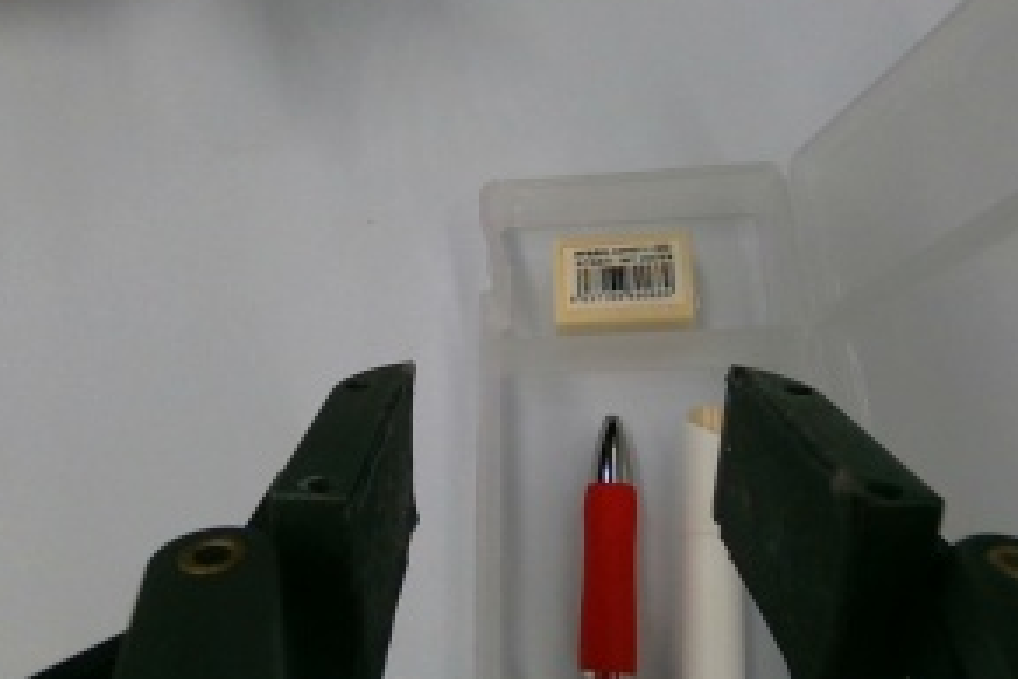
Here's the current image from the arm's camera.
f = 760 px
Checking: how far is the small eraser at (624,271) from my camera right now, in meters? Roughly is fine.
about 0.18 m

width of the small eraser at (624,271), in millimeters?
about 31 mm

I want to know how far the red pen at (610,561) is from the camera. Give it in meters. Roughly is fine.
about 0.16 m

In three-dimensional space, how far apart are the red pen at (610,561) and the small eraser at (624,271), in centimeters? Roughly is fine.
about 7 cm

